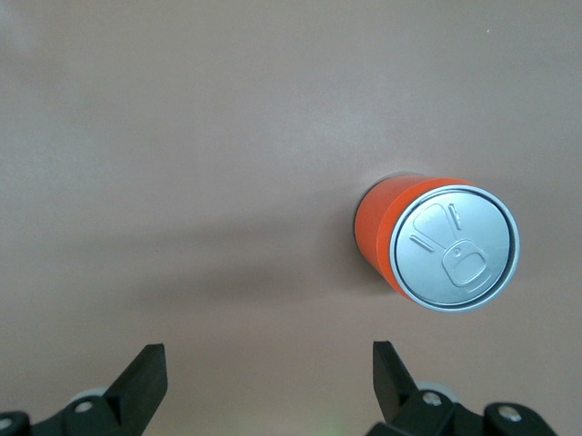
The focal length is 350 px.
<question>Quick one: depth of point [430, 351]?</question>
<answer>approximately 67.4 cm</answer>
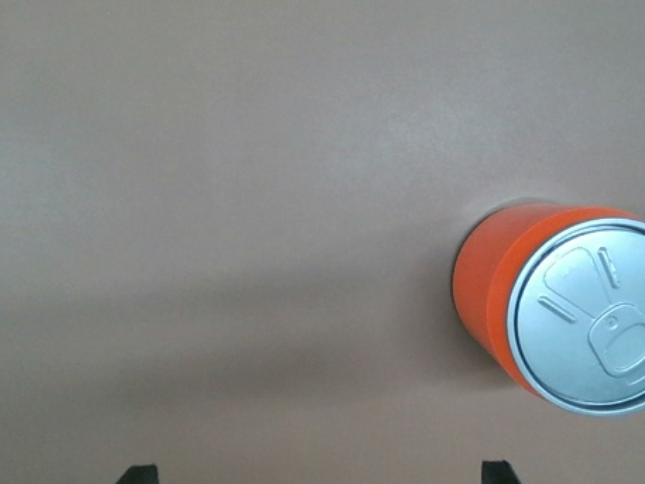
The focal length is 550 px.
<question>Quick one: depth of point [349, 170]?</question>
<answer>approximately 62.6 cm</answer>
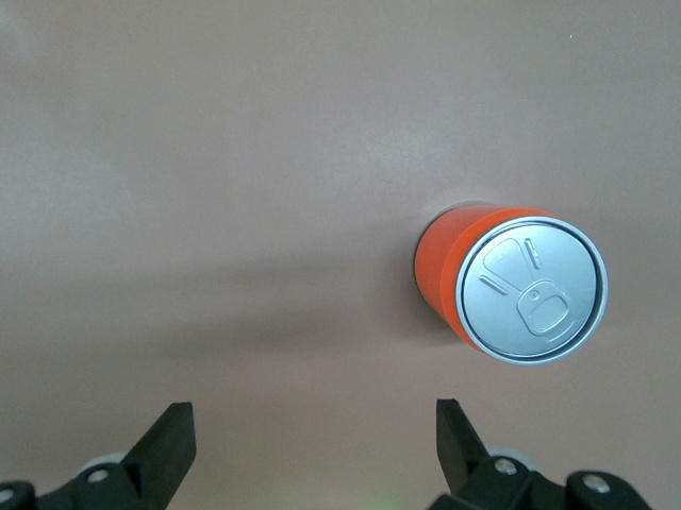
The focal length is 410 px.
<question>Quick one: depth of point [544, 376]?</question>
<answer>approximately 66.4 cm</answer>
